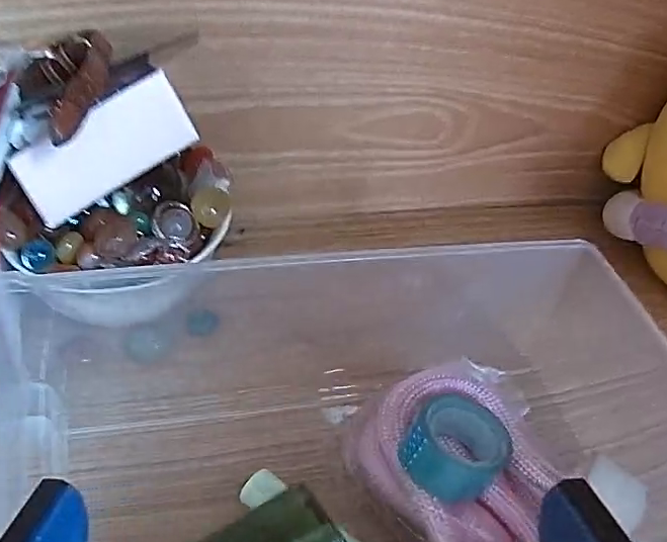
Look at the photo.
### Can you tell how far the point at (124,492) is from the camera? Answer in cm.
Along the camera's viewing axis, the point at (124,492) is 22.0 cm out.

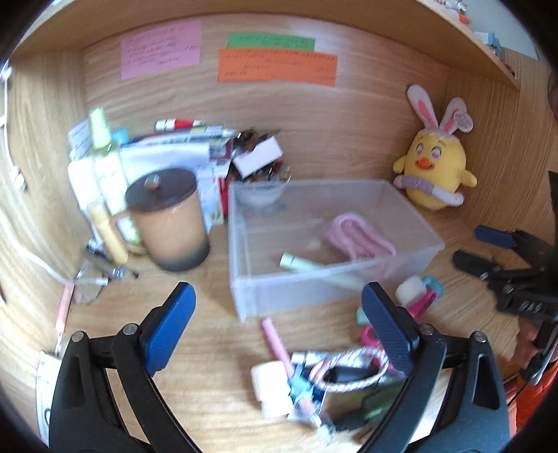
### Can you tell how far the pale green tube near (300,263) is from the camera? Answer in cm.
Along the camera's viewing axis, the pale green tube near (300,263) is 25.5 cm out.

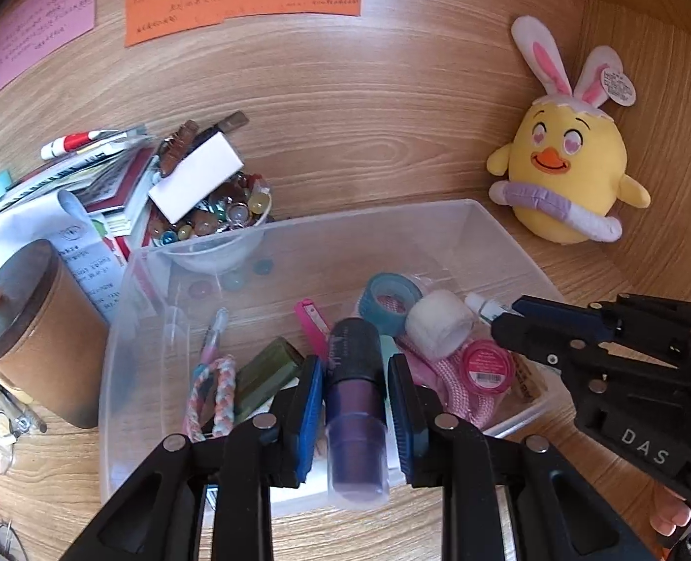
### Can you tell how far the point at (312,110) is from the camera? Answer in cm.
Along the camera's viewing axis, the point at (312,110) is 25.4 cm out.

